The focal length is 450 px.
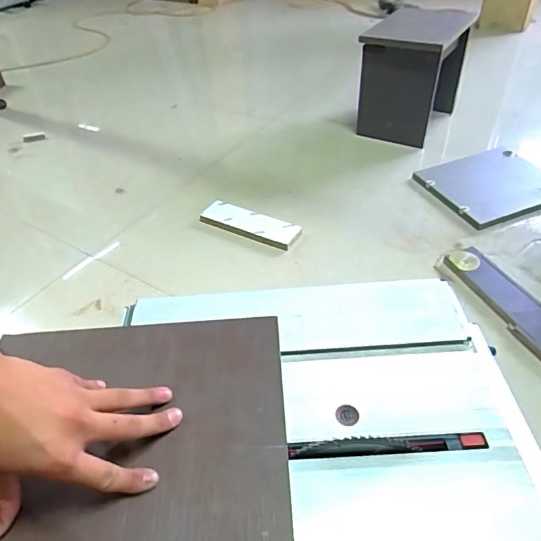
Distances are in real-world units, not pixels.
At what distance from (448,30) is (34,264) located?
1216 mm

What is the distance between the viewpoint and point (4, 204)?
1302 millimetres

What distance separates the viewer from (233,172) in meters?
1.311

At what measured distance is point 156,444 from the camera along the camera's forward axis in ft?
1.259

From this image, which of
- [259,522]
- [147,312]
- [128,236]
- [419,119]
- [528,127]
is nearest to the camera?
[259,522]

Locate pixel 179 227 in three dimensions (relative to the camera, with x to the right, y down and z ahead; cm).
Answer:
(-23.2, -10.9, 113.9)

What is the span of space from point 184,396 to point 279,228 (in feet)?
2.317

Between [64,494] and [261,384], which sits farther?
[261,384]

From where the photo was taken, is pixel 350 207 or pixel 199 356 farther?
pixel 350 207

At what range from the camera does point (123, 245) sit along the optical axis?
1.095 meters

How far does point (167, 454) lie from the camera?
379mm

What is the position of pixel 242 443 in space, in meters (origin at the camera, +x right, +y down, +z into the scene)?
(-0.025, 0.150, 0.390)

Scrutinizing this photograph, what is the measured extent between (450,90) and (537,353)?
1030 millimetres

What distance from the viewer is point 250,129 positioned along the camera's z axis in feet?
5.428

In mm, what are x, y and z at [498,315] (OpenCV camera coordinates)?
(428, 85, 863)

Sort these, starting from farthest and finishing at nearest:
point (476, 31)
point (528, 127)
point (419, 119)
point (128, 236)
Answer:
point (476, 31), point (528, 127), point (419, 119), point (128, 236)

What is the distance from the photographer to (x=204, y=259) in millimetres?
1059

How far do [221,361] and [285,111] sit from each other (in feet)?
4.718

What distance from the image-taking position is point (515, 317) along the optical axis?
0.851 meters

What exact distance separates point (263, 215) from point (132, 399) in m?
0.792

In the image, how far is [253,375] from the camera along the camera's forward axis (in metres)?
0.437

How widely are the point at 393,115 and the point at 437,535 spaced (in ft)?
4.048
